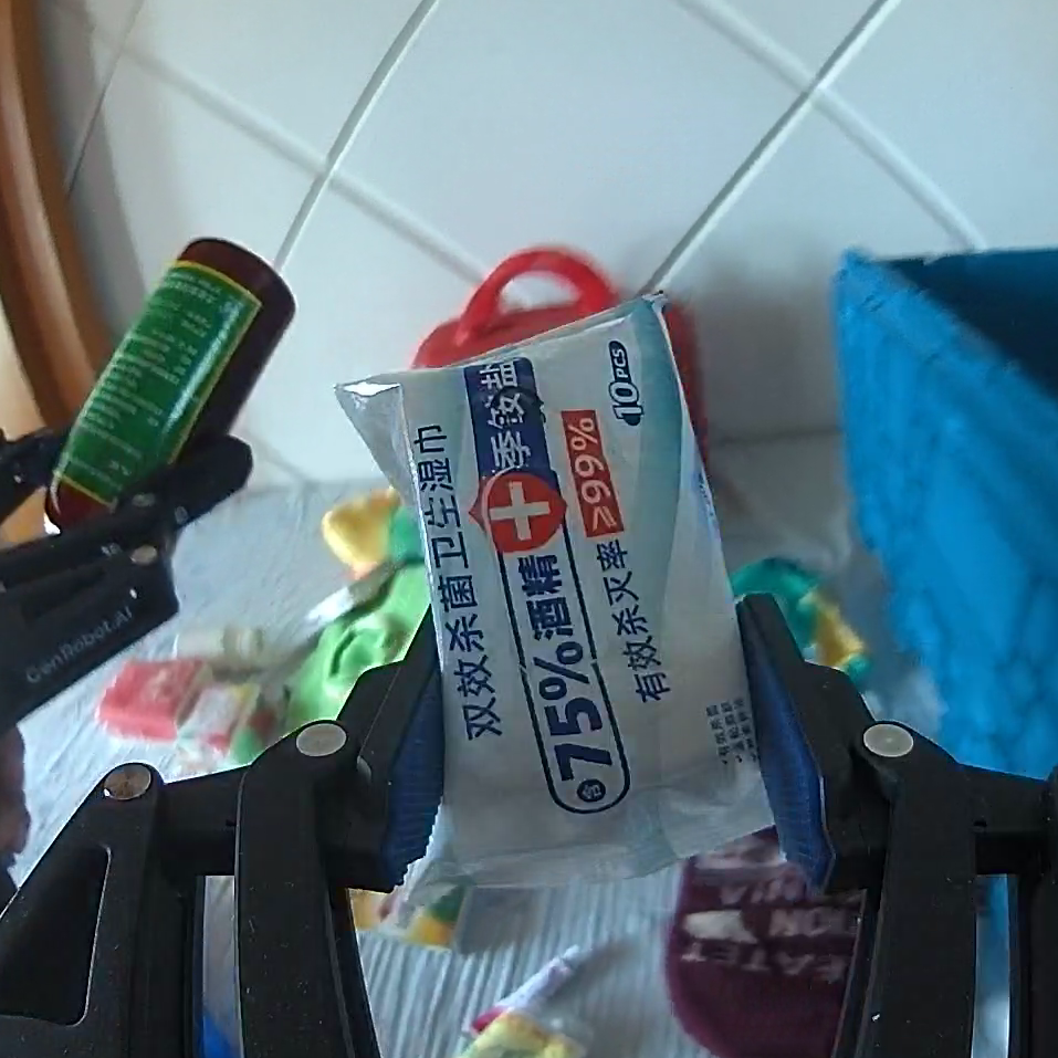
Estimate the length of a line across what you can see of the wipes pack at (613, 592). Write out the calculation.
Actual size ≈ 4.7 cm
Edges: (434, 626), (726, 571)
Apparent size = sqrt((726 - 434)^2 + (626 - 571)^2) = 297 px
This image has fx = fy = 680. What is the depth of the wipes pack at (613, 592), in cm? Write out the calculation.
Distance = focal length * actual size / apparent size = 680 * 4.7 / 297 = 10.8 cm
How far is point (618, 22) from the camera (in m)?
0.665
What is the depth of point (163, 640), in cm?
66.0
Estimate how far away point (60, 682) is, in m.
0.112
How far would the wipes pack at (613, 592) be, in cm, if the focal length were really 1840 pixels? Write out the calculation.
Distance = focal length * actual size / apparent size = 1840 * 4.7 / 297 = 29.1 cm
